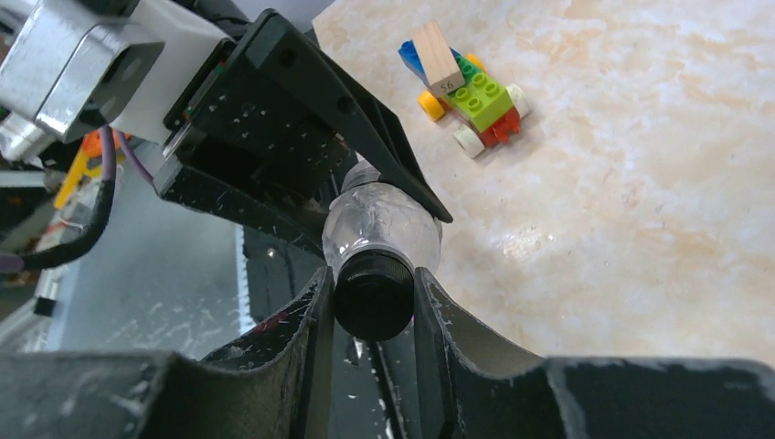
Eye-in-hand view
Q: At a constant speed, which of the black cap seen at (375,283) or the wooden block seen at (434,52) would the camera reach later if heading straight for it?
A: the wooden block
Q: Someone ordered these by distance from the lens, farthest first: the wooden block seen at (434,52), then the bottle seen at (380,230). Is that wrong or correct?
A: correct
